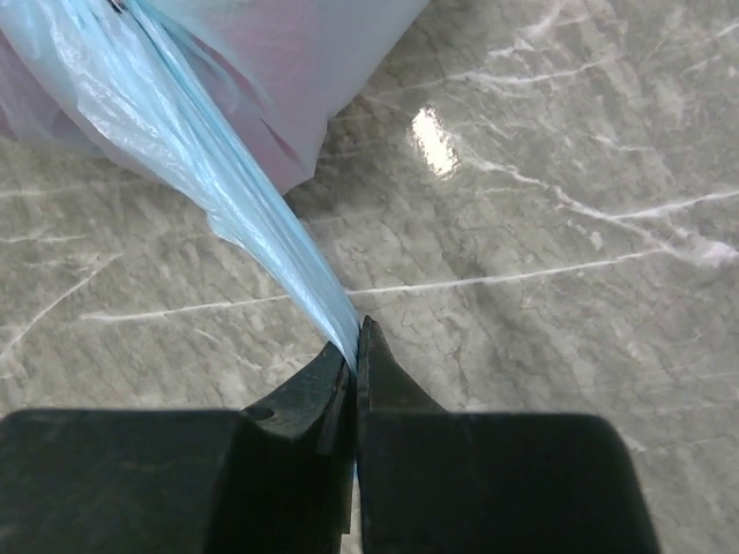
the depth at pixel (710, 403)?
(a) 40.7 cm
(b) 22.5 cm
b
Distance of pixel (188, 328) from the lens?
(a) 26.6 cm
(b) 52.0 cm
a
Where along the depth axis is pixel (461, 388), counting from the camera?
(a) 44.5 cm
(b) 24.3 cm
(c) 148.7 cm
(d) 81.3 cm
b
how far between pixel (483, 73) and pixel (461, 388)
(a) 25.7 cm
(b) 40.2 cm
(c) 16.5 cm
c
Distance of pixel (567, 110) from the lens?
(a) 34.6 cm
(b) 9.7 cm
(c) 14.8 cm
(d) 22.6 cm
d
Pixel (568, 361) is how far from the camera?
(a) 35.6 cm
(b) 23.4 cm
b
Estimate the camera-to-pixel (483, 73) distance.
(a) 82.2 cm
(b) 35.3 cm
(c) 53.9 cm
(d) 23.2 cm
d
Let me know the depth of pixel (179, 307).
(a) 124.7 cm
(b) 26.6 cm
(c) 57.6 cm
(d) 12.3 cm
b
